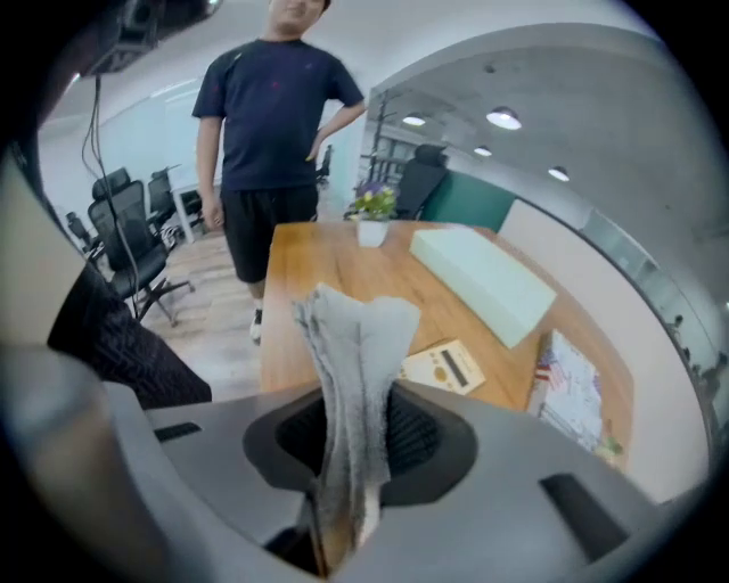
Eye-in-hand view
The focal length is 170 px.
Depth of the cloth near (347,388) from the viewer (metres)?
Estimated at 0.082 meters.

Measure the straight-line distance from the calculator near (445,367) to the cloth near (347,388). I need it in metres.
Roughly 0.185 meters in a straight line.

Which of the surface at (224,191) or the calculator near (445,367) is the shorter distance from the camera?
The calculator near (445,367) is closest.

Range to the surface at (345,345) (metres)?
I'd estimate 0.095 meters.

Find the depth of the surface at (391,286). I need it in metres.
0.331 meters.

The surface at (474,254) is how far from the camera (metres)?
The depth is 0.366 meters.

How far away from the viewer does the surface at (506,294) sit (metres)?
That's 0.266 meters.

